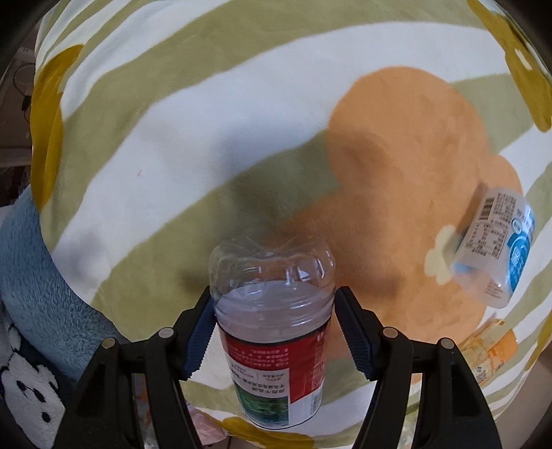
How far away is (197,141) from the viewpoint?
0.379 feet

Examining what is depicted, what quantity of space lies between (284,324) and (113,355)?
0.233 ft

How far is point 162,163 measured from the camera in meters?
0.121

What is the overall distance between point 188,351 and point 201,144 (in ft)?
0.366

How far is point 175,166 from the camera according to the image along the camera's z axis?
0.396 feet

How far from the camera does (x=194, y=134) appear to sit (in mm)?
115

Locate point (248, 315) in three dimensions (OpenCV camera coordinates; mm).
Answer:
(-11, 35, 83)

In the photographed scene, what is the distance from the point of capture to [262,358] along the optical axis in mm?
83

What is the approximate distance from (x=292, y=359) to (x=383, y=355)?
0.042 meters

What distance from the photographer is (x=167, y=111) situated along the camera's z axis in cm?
11.1

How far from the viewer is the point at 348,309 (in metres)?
0.088

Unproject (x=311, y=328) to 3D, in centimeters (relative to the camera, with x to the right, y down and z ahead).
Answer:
(1.6, 4.2, 8.5)

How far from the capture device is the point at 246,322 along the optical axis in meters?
0.083

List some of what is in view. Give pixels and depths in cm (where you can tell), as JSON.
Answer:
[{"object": "cup", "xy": [276, 332], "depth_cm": 8.0}, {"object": "orange-labelled wrapper", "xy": [490, 345]}]
